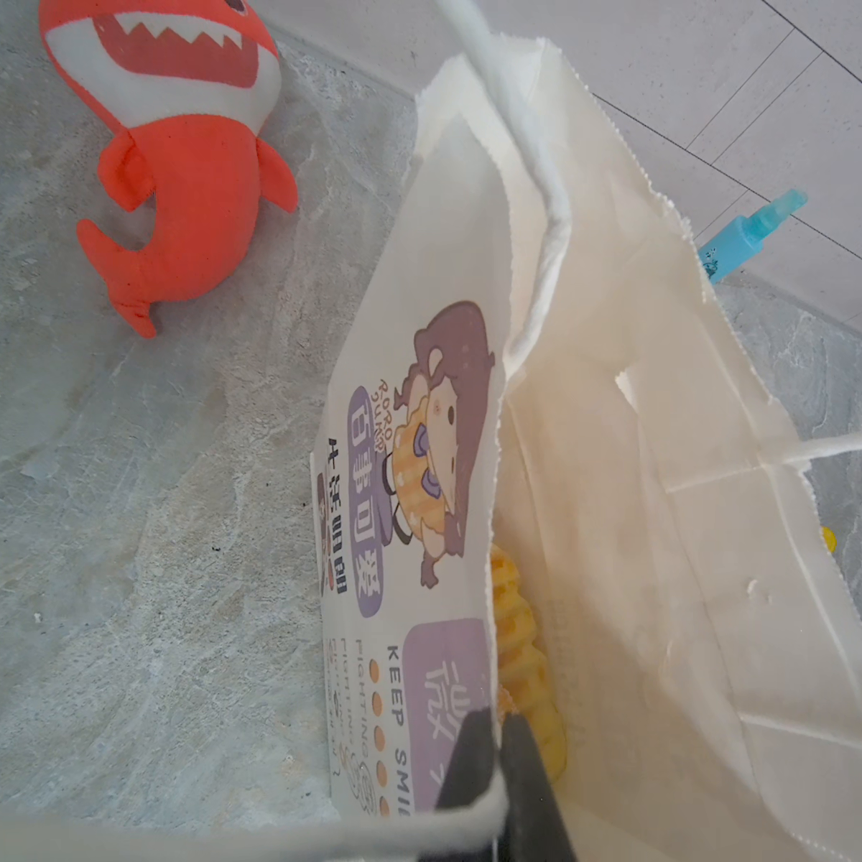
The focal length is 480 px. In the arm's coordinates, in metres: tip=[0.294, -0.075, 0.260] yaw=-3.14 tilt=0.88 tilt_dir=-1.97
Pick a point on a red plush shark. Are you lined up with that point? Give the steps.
Red plush shark: at (171, 67)
Where the gripper would land, going straight down: (425, 706)
Error right in the image ≈ -0.123 m
Error up in the image ≈ 0.305 m
Image right, in the arm's axes = (cos(yaw), sin(yaw)) = (cos(-3.14), sin(-3.14)) = (-1.000, -0.002)
Image up, in the arm's axes = (-sin(yaw), cos(yaw)) = (0.002, -1.000)
Move = error right × image right + error up × image up = -0.123 × (-1.000, -0.002) + 0.305 × (0.002, -1.000) = (0.124, -0.305) m
Goal = tip + move = (0.294, -0.075) + (0.124, -0.305) = (0.418, -0.380) m
Distance to move = √(0.124² + (-0.305)²) = 0.329 m
Lined up (within 0.02 m)? 0.329 ≥ 0.02, so no
